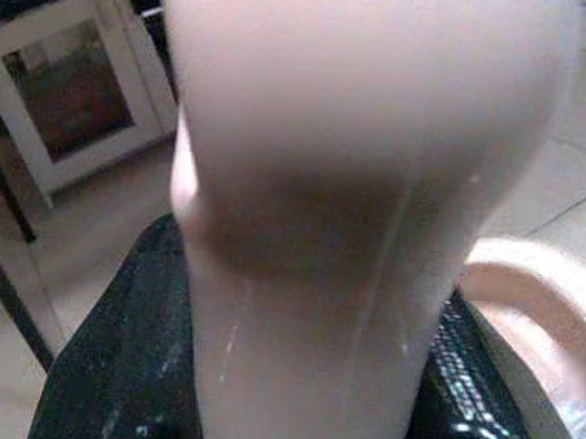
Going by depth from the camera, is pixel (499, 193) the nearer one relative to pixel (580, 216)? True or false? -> true
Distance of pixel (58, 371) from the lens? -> roughly 2.6 in
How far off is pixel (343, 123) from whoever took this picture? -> roughly 2.0 in
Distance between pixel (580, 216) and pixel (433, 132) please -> roughly 45.8 in
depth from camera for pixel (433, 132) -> roughly 2.1 in
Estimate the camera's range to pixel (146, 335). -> roughly 2.4 in
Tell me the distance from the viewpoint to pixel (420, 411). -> roughly 2.5 in
